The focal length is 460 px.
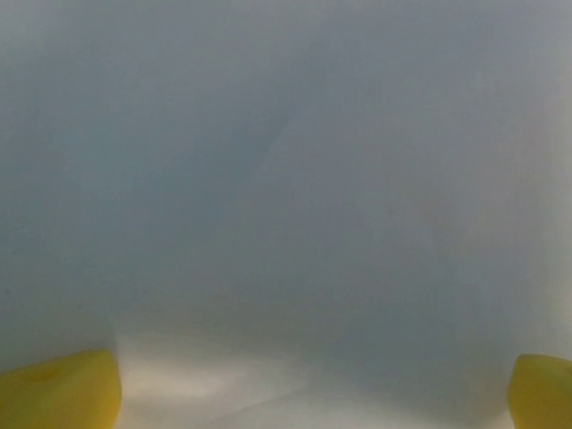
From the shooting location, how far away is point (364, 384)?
9.9 centimetres

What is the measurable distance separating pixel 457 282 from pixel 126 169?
2.85 inches

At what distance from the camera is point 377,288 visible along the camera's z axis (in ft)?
0.316

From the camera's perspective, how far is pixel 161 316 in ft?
0.310

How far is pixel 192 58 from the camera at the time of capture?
0.089 meters

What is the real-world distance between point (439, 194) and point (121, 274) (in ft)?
0.220

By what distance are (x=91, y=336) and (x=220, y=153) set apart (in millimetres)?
45

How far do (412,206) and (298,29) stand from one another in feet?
0.138

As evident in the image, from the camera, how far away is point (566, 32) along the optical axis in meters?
0.090

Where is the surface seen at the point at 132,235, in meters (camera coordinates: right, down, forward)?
(-0.030, 0.004, 0.092)

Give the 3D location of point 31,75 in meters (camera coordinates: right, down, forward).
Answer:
(-0.048, -0.026, 0.087)

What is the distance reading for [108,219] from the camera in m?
0.091

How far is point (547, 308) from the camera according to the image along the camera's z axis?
0.322ft

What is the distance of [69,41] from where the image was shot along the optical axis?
0.285ft

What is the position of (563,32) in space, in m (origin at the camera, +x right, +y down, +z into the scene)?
(0.057, -0.037, 0.090)

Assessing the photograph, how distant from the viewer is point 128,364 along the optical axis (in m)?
0.095

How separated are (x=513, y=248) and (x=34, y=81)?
10.2 cm

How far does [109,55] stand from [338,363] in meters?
0.077
